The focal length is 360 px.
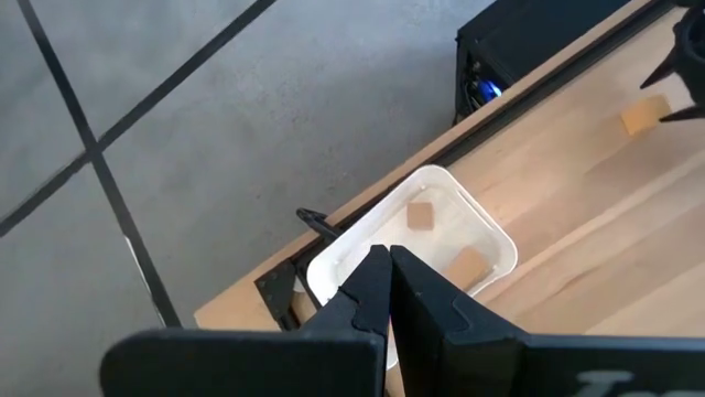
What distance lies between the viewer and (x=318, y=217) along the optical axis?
46.2cm

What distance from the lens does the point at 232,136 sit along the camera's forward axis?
1.54 metres

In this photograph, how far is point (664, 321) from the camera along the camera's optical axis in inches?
14.80

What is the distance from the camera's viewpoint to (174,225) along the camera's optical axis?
1.56 meters

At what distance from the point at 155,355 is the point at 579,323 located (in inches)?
18.38

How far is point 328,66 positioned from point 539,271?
127.6cm

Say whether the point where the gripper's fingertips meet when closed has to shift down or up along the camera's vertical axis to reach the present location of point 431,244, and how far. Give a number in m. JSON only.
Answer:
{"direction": "down", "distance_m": 0.033}

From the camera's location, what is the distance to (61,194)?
1.76 meters

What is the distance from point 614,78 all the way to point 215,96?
5.032ft

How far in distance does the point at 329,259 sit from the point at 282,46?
137.7cm

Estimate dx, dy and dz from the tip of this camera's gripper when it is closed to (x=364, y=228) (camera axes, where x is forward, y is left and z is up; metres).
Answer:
(0.306, 0.000, -0.012)

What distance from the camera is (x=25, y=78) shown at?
194.3cm

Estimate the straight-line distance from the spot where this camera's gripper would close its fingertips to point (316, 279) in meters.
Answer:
0.30

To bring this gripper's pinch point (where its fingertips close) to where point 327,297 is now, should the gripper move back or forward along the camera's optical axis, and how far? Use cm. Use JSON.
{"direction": "forward", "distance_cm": 30.4}

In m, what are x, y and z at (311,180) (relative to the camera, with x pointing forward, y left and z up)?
(1.421, 0.177, 0.087)

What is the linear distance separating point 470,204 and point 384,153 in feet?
3.29

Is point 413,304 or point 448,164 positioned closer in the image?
point 413,304

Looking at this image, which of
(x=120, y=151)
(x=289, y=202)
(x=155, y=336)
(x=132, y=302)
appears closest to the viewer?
(x=155, y=336)

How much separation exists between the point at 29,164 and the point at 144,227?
85.8cm

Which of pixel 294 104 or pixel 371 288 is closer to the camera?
pixel 371 288

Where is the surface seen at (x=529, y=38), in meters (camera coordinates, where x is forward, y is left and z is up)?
(0.799, -0.392, 0.371)

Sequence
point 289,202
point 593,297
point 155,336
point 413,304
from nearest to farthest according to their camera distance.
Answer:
point 155,336 < point 413,304 < point 593,297 < point 289,202

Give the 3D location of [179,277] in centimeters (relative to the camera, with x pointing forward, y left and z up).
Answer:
(151.7, 75.5, -32.0)

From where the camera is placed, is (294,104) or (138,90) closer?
(294,104)

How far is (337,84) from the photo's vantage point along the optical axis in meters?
1.45

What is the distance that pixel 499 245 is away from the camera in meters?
0.38

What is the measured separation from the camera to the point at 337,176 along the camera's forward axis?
1396 mm
